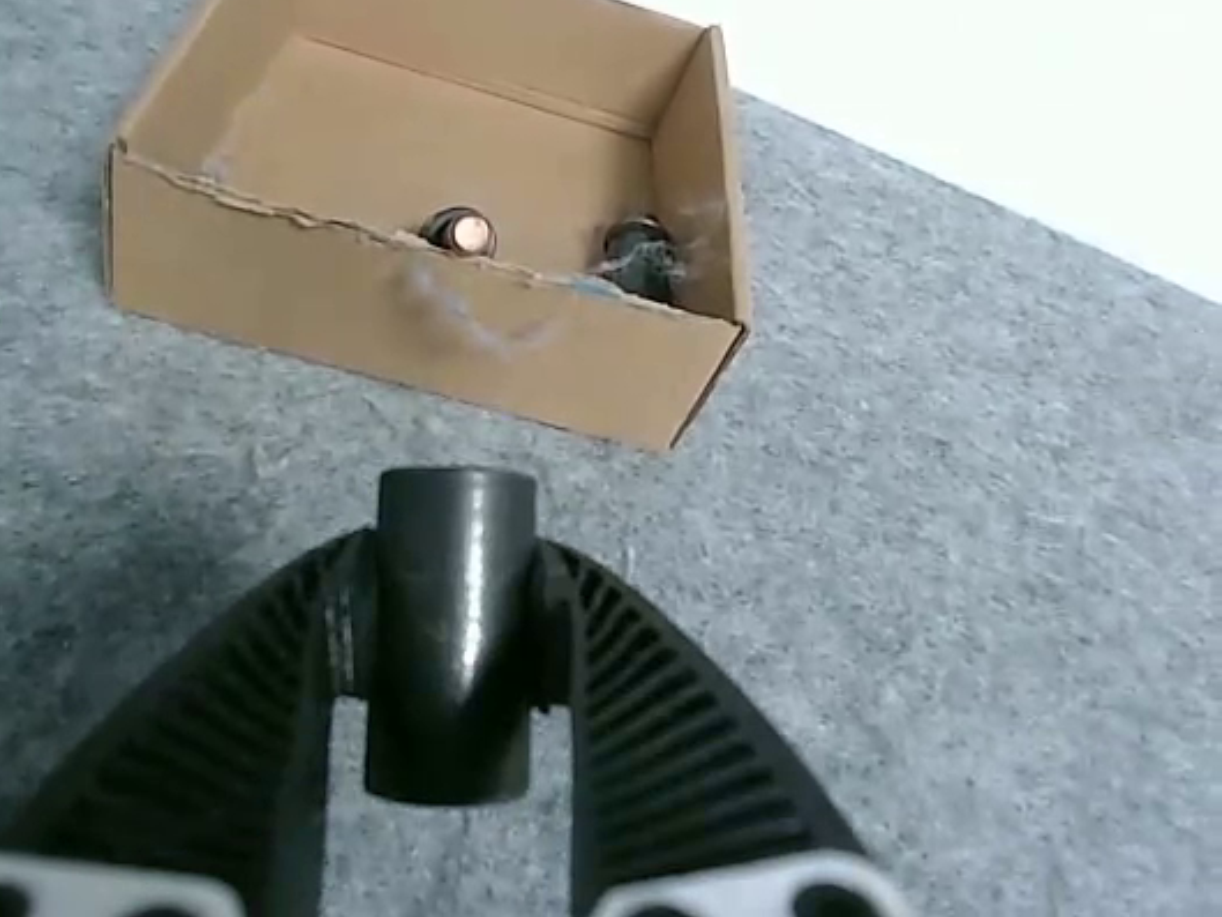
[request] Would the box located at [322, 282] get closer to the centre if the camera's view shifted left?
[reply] Yes
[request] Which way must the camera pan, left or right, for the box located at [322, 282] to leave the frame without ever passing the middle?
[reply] Right
